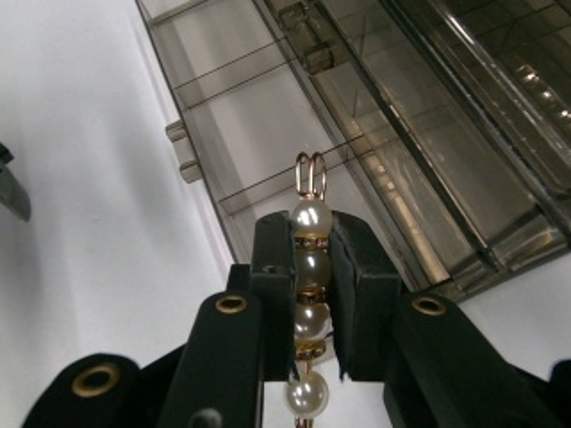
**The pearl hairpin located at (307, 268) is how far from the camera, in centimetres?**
approximately 9.0 cm

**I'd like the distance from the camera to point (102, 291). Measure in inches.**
approximately 7.4 in

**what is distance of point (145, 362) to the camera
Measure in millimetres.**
approximately 173 mm

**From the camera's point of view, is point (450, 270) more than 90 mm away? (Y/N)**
Y

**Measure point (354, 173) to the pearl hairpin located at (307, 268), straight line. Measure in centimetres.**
approximately 11.5 cm

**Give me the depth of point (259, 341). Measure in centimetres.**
approximately 5.8 cm

